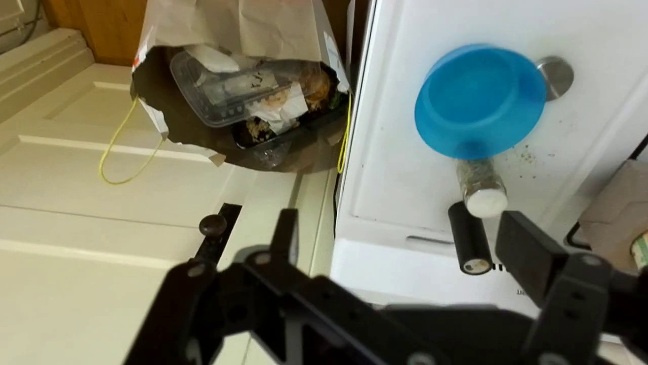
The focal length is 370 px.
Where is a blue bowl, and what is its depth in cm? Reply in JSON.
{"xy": [480, 102], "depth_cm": 39.7}
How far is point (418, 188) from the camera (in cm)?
49.0
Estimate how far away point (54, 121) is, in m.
1.190
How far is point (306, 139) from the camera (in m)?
0.711
